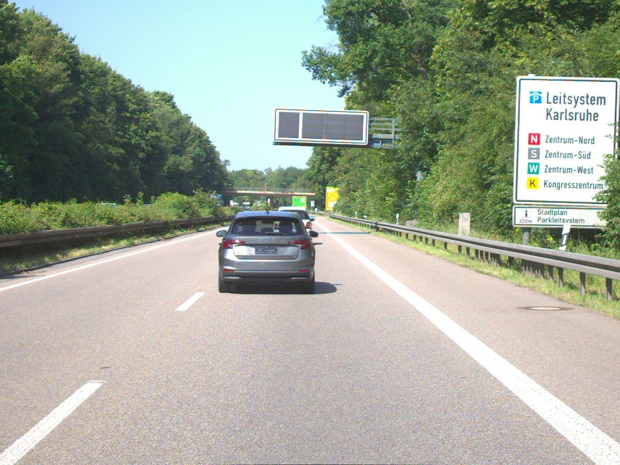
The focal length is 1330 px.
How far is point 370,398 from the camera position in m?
10.5

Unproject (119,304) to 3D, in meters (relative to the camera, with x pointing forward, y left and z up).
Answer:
(19.98, 2.87, -1.08)

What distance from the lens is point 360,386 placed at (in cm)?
1113

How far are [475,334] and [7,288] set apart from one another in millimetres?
10357

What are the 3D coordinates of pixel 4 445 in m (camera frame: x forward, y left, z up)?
(8.33, 1.91, -1.32)

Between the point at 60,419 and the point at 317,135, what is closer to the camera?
the point at 60,419

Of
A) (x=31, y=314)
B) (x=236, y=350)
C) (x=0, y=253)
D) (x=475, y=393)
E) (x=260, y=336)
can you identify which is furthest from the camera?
(x=0, y=253)

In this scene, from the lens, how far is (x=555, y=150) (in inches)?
1236

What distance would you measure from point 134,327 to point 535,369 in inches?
227

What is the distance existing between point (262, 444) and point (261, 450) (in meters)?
0.20

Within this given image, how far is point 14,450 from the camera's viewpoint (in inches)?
320

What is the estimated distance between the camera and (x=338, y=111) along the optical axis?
7836 centimetres

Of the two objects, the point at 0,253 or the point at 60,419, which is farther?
the point at 0,253

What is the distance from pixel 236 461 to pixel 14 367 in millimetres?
4796

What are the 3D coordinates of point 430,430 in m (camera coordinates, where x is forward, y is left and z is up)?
(9.15, -0.83, -1.35)

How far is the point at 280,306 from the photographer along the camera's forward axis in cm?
1967

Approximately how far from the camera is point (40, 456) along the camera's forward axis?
318 inches

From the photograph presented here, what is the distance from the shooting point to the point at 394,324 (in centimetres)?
1683

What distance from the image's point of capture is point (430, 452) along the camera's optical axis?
326 inches

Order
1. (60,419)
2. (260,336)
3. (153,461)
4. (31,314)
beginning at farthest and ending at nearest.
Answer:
(31,314)
(260,336)
(60,419)
(153,461)

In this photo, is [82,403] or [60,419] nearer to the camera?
[60,419]

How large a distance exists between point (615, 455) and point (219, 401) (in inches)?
133

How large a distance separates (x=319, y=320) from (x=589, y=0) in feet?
139
